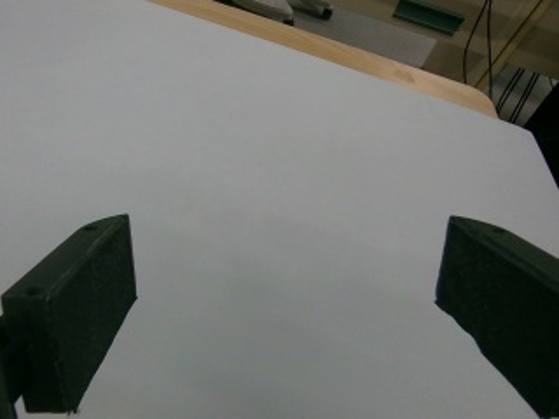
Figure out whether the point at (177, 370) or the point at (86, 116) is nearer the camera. point at (177, 370)
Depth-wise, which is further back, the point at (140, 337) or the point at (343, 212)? point at (343, 212)
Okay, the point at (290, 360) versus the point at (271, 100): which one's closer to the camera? point at (290, 360)
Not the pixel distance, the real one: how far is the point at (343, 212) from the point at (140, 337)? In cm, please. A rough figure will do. 13
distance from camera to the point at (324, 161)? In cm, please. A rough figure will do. 24
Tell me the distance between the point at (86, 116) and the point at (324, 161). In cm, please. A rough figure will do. 15
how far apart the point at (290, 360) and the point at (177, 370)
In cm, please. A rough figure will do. 5
